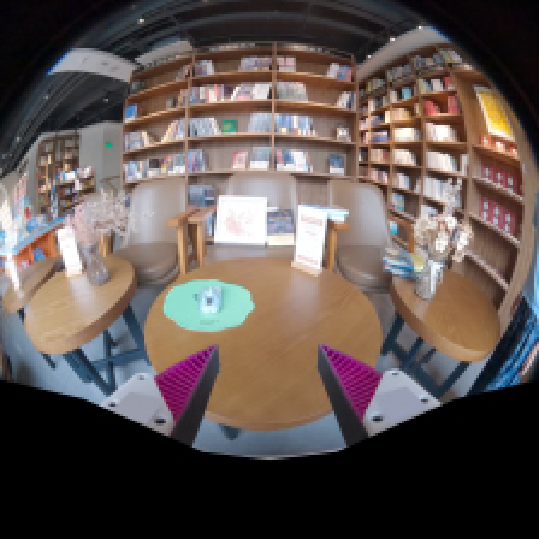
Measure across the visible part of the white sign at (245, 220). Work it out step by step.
True size ≈ 28.2 cm
Opposite edges: (217, 220), (265, 220)
Size in pixels = 265 - 217 = 48 px
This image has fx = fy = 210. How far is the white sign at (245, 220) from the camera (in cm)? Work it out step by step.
Distance = focal length * true size / size in pixels = 210 * 28.2 / 48 = 123.4 cm
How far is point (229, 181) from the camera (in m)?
1.236
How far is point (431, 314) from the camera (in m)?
0.492
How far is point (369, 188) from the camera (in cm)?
124.9
